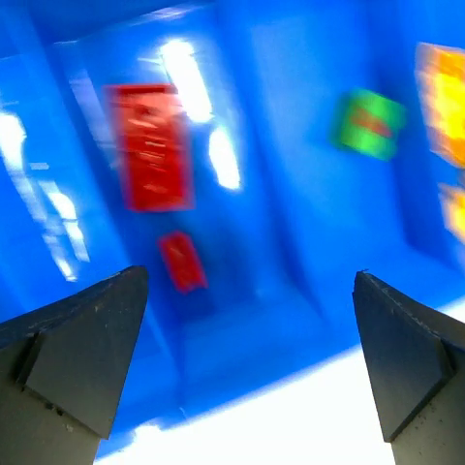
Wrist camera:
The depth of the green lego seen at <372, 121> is 0.21 m.
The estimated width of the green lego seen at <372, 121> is 0.03 m.
